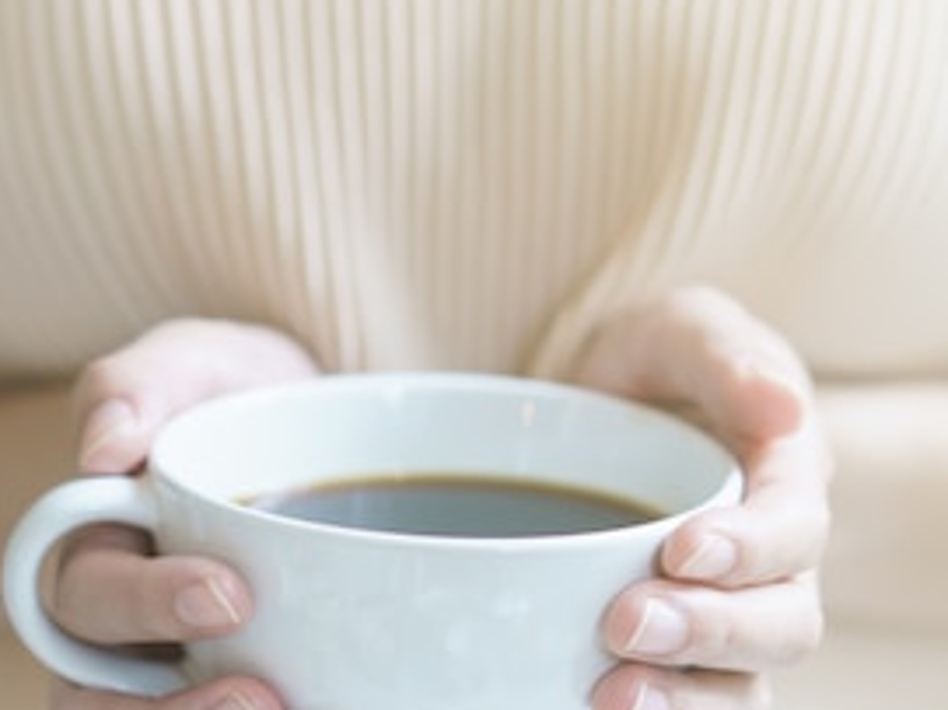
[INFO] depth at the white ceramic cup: 606 mm.
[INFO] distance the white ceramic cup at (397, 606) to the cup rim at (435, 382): 98 mm.
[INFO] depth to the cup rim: 697 mm.
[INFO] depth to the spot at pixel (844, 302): 805 mm.
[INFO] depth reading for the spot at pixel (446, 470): 693 mm.
